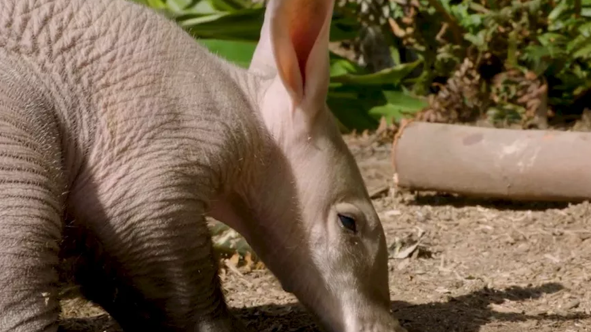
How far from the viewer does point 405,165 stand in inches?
229

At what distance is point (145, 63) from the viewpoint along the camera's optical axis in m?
3.49

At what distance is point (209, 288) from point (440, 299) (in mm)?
1383

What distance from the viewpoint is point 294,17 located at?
12.0ft

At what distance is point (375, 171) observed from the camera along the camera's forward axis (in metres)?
6.54

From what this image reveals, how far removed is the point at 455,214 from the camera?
5819 millimetres

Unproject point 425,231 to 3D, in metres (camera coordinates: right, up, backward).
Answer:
(0.70, -0.35, -5.55)

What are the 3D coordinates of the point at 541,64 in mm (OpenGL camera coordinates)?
(1665, 685, -7072)

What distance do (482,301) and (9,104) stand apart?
7.36 ft

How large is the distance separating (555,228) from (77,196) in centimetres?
291

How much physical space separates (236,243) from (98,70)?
1932 millimetres

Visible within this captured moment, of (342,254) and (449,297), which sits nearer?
(342,254)

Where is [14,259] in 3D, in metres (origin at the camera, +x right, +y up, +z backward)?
(-0.81, -0.27, -2.97)

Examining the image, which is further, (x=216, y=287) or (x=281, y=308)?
(x=281, y=308)

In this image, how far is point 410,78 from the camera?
323 inches

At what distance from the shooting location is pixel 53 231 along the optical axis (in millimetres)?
3103

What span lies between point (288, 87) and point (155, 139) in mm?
555

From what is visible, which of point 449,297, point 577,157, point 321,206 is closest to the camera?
point 321,206

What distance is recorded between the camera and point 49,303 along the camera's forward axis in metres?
3.05

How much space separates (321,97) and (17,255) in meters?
1.30

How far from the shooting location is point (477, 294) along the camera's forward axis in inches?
179

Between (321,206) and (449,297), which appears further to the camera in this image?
(449,297)

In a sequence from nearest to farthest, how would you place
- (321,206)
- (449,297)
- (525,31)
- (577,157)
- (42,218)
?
1. (42,218)
2. (321,206)
3. (449,297)
4. (577,157)
5. (525,31)
